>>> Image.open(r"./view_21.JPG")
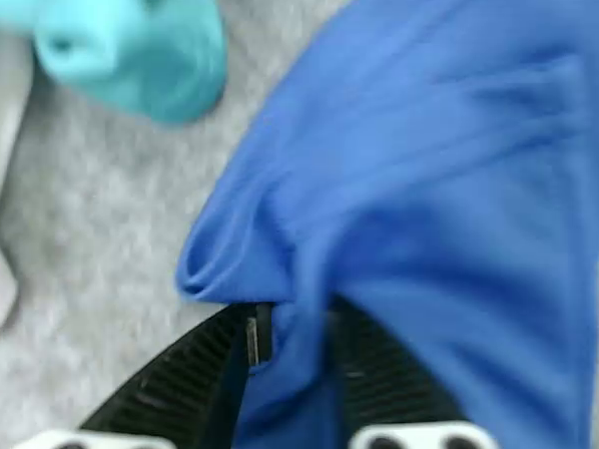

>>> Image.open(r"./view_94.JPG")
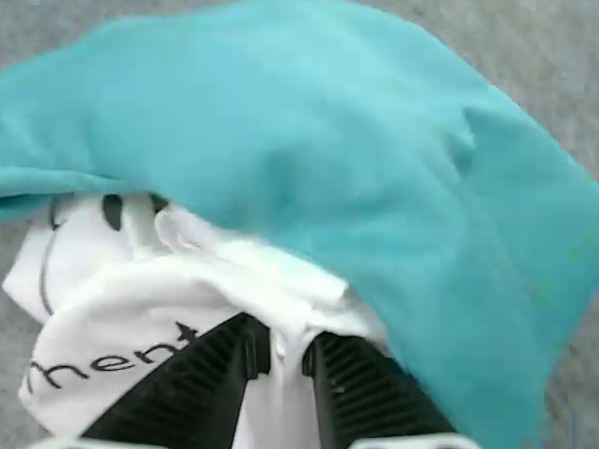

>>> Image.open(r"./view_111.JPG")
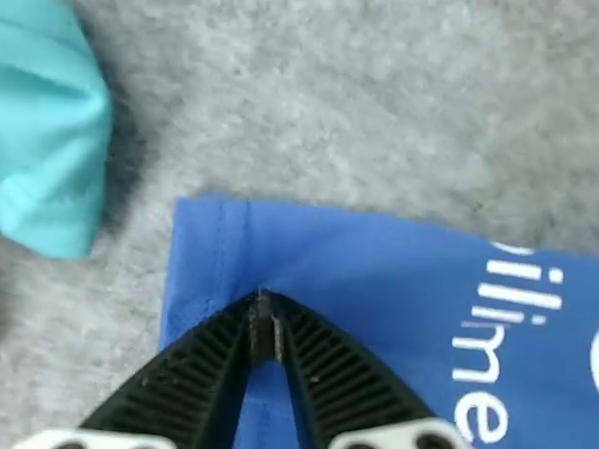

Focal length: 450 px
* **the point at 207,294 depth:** 12 cm
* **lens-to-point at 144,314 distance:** 12 cm
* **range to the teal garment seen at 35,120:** 9 cm
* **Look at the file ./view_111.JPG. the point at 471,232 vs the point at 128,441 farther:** the point at 471,232
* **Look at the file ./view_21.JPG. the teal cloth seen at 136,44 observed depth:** 7 cm
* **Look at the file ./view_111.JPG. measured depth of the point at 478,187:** 11 cm
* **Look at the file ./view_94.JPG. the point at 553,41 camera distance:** 19 cm
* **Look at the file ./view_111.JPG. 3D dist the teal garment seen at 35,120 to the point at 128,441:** 6 cm
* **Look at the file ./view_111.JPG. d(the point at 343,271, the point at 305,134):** 4 cm
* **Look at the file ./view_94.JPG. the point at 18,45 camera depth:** 18 cm
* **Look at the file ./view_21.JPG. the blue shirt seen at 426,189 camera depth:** 11 cm
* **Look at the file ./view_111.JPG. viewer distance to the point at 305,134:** 11 cm
